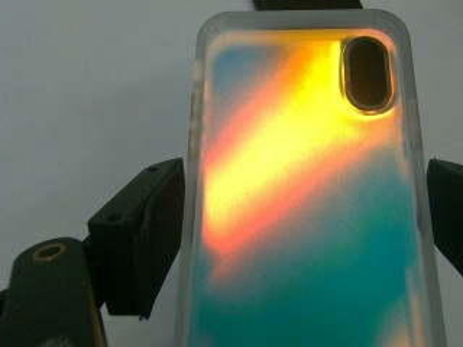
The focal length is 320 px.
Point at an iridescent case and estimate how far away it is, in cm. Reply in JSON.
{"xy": [308, 271], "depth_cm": 8.2}
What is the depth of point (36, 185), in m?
0.151
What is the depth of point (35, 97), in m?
0.168
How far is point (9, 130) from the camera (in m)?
0.159
